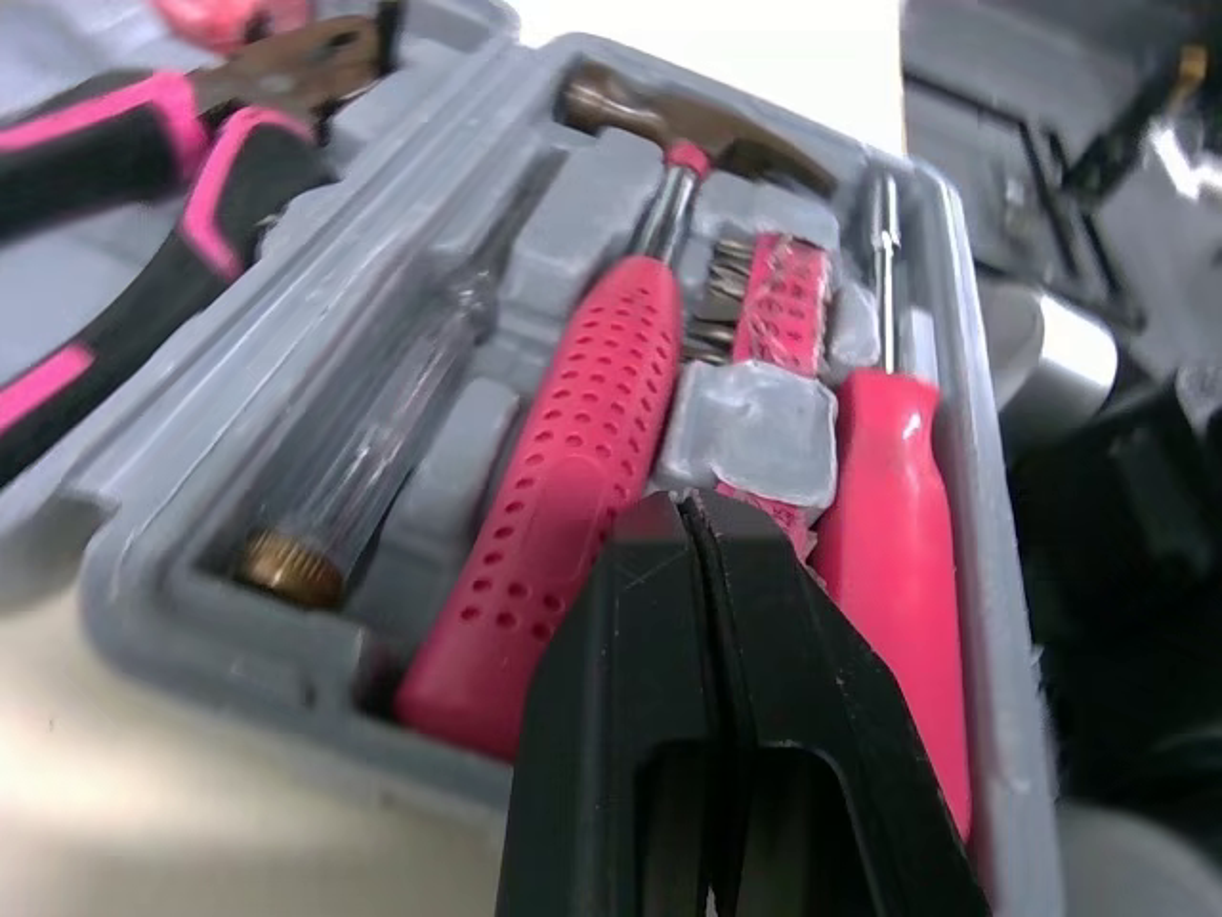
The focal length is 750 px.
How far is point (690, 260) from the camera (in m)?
0.158
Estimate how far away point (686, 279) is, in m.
0.154
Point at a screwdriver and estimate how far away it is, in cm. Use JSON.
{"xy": [884, 549], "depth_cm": 11.0}
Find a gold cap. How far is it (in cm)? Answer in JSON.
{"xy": [277, 564], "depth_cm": 9.1}
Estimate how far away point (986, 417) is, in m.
0.140
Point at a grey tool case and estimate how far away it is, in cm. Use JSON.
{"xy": [159, 482], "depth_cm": 8.9}
